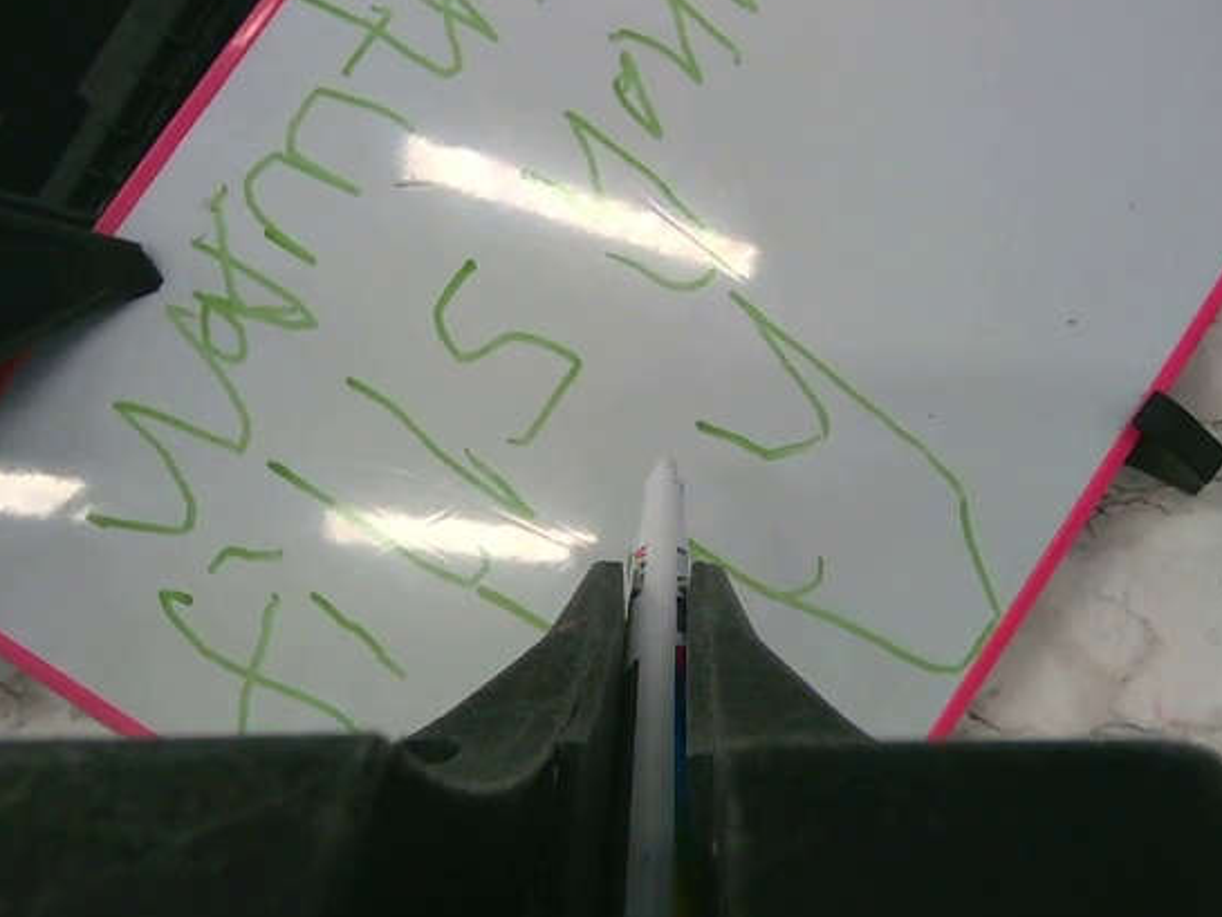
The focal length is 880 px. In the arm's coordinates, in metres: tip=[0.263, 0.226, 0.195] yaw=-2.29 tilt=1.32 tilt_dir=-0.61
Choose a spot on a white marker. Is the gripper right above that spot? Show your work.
White marker: at (658, 561)
Going straight down, the gripper lands at: (665, 587)
Gap right in the image ≈ 0.002 m
Gap up in the image ≈ 0.002 m
Image right, in the arm's axes = (cos(yaw), sin(yaw)) = (cos(-2.29), sin(-2.29)) = (-0.659, -0.752)
Image up, in the arm's axes = (-sin(yaw), cos(yaw)) = (0.752, -0.659)
Move = gap right × image right + gap up × image up = 0.002 × (-0.659, -0.752) + 0.002 × (0.752, -0.659) = (0.000, -0.003) m
Goal = tip + move = (0.263, 0.226) + (0.000, -0.003) = (0.263, 0.223) m
Distance to move = √(0.000² + (-0.003)²) = 0.003 m
Lined up (within 0.02 m)? 0.003 < 0.02, so yes
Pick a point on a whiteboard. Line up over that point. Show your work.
Whiteboard: at (821, 218)
Going straight down, the gripper lands at: (665, 587)
Gap right in the image ≈ 0.010 m
Gap up in the image ≈ 0.142 m
Image right, in the arm's axes = (cos(yaw), sin(yaw)) = (cos(-2.29), sin(-2.29)) = (-0.659, -0.752)
Image up, in the arm's axes = (-sin(yaw), cos(yaw)) = (0.752, -0.659)
Move = gap right × image right + gap up × image up = 0.010 × (-0.659, -0.752) + 0.142 × (0.752, -0.659) = (0.100, -0.101) m
Goal = tip + move = (0.263, 0.226) + (0.100, -0.101) = (0.363, 0.125) m
Distance to move = √(0.100² + (-0.101)²) = 0.142 m
Lined up already (within 0.02 m)? 0.142 ≥ 0.02, so no
